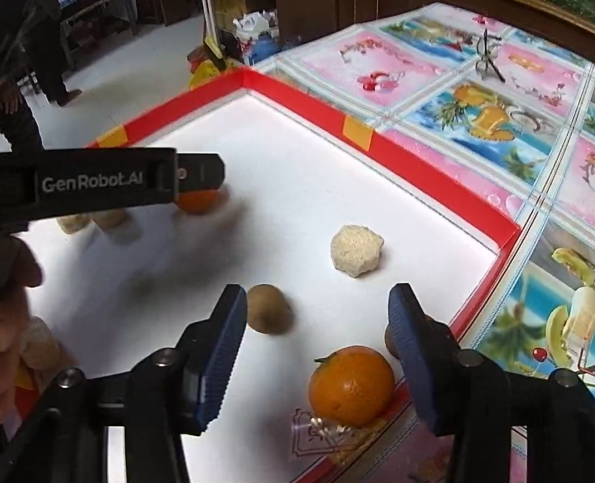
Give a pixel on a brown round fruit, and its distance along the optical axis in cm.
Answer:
(268,309), 15.0 cm

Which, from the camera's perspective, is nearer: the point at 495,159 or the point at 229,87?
the point at 495,159

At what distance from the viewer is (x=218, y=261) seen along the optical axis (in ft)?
0.58

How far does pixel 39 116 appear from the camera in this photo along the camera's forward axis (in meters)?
1.92

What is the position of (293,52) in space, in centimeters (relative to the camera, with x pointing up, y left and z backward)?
(19.7, 0.7, -32.0)

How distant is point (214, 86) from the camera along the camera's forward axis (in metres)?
0.26

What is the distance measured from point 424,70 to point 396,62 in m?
0.03

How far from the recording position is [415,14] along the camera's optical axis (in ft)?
1.33

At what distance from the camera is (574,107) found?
0.867 ft

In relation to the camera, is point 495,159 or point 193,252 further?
point 495,159

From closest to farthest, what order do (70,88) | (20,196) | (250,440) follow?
(20,196)
(250,440)
(70,88)

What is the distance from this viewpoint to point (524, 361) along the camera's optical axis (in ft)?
0.44

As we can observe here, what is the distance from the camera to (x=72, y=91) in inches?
80.32

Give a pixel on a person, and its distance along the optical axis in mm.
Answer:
(42, 63), 1611 mm

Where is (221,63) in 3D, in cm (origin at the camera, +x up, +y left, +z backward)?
(100.9, 45.3, -174.9)

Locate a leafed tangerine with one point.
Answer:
(352, 385)

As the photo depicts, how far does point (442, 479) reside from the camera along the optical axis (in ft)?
0.36

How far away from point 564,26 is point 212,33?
1.79 metres

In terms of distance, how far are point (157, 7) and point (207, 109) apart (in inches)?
137.37

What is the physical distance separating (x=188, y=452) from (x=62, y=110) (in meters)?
2.62
